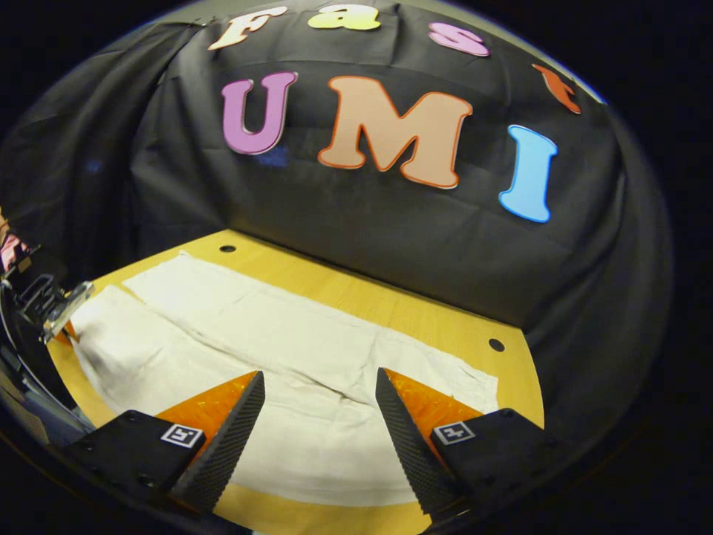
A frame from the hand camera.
How far from the camera would you say the trousers at (290, 357) is? Tell me briefly.
14.4 inches or so.

Work out how far the point at (490, 348) is from the camera's viewpoint. Tell me briefly.
The depth is 20.2 inches.

Where along the depth axis is the point at (189, 328), counting from the camera? Tell me briefly.
The camera is 13.7 inches from the point at (189, 328).

Find the depth of the point at (467, 194). Tell me briefly.
The point at (467, 194) sits about 21.1 inches away.

Okay, the point at (335, 310) versus the point at (497, 297): which one's closer to the camera? Tell me briefly.
The point at (335, 310), by the look of it.

The point at (466, 398) is how far from the camera? Tell me briefly.
It's about 13.7 inches away.

The point at (335, 310) from the trousers at (290, 357), distance? Tell me briefly.
Roughly 7.4 inches in a straight line.

How much distance separates the camera from the point at (154, 174)? Tell me briefly.
Depth: 22.6 inches.

